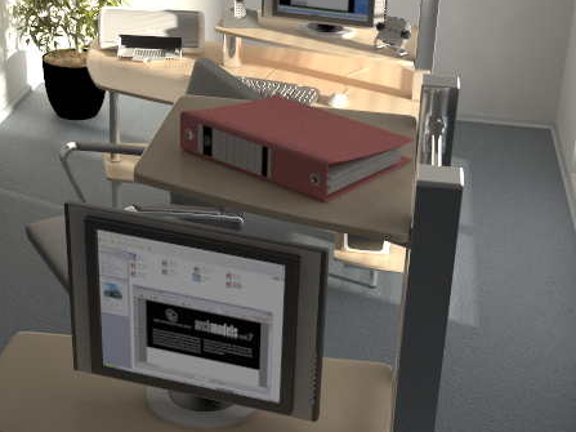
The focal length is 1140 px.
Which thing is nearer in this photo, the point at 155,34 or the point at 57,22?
the point at 155,34

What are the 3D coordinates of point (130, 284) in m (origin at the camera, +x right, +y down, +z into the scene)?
(-0.30, 0.13, 2.24)

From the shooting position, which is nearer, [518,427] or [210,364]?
[210,364]

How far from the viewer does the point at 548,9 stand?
6.26 metres

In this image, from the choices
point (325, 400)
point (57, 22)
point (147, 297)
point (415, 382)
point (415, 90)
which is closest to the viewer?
point (415, 382)

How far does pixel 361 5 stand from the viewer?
473 centimetres

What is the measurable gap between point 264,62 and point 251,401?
2.89 m

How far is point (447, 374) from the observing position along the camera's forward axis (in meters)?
4.12

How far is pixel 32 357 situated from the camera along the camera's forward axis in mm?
2504

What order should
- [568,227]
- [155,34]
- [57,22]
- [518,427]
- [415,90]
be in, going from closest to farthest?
[518,427]
[415,90]
[155,34]
[568,227]
[57,22]

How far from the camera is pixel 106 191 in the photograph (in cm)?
545

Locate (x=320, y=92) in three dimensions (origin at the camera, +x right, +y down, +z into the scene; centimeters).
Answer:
(13, -50, 465)

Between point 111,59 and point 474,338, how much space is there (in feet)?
6.22

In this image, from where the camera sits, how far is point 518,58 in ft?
21.0

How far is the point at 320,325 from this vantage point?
7.05ft

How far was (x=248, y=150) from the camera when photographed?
6.39ft

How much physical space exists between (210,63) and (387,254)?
1221 mm

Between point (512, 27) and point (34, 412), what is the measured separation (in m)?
4.60

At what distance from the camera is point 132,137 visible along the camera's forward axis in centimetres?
608

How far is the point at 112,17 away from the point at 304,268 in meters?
3.09

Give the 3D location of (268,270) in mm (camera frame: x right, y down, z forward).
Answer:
(-35, 100, 2122)

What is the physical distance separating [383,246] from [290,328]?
8.25 ft

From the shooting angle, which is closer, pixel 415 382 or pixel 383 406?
pixel 415 382
